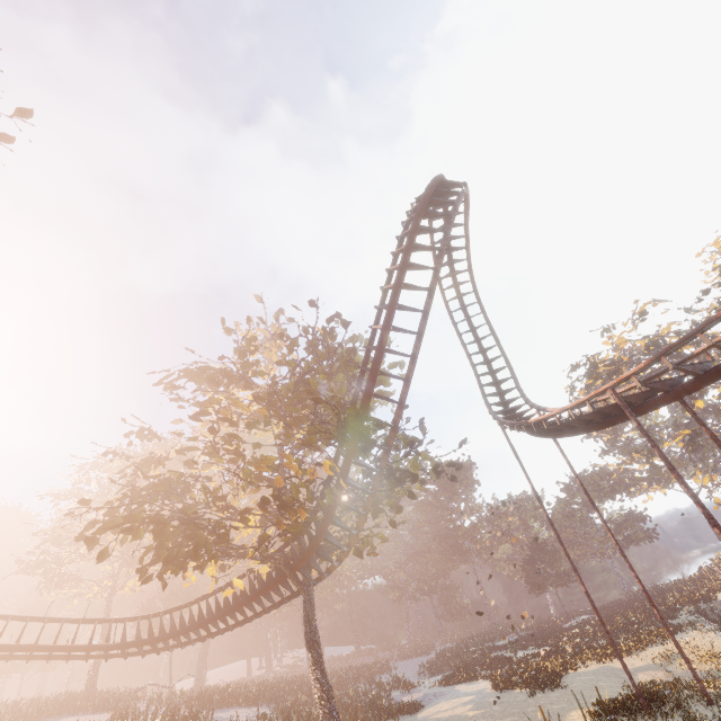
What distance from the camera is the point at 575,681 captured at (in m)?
19.7

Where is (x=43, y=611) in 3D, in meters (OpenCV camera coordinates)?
(-44.81, 35.42, 50.94)

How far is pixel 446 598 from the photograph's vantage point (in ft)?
208

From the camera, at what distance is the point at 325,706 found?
44.0 ft

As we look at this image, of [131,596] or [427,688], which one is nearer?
[427,688]

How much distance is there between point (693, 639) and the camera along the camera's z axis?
2084 centimetres

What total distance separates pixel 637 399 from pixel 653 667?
60.9 feet

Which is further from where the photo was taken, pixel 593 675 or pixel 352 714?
pixel 352 714

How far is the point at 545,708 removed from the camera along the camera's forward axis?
16.7 metres

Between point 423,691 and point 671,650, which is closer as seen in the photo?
point 671,650

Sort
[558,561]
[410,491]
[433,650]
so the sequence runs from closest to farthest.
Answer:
[410,491] < [558,561] < [433,650]

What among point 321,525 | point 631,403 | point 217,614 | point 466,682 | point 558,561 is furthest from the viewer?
point 558,561

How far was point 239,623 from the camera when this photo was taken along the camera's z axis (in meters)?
19.6

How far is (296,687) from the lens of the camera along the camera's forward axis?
3444 cm

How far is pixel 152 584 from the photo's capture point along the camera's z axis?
62750mm

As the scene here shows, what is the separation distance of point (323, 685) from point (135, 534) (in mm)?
9152

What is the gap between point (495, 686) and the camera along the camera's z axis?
71.8 ft

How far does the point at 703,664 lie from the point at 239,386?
28671 mm

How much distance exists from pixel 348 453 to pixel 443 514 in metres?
60.9

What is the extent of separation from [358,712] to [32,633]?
58.5 m

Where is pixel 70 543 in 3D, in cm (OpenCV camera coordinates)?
(-2834, 1788, 3522)

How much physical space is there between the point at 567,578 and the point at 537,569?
116ft

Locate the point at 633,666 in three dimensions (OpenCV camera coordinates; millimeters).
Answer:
(15180, 16995, 20031)
